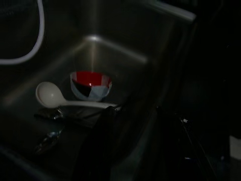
Quick sanity check: the white ladle located at 52,96 more than 700 millimeters out from the camera? (Y/N)
N.
Not the pixel distance, the real one: how far is the point at 98,40 from the white ladle located at 52,96?
295 millimeters.
What's the distance between the point at 24,125 and the point at 47,101?
73 millimeters.
Estimate the distance that separates the point at 157,36 and the point at 112,51.
178 millimeters.
Not the pixel distance, the real one: how far is the point at 35,116 from the point at 128,84?
281 millimeters.
At what distance from the camera does the point at 128,84 appear?
504 millimeters.
How do the point at 98,40 and the point at 35,116 compare, which is closer to the camera?
The point at 35,116.
which one is more distant the point at 47,101 or the point at 157,36
The point at 157,36.
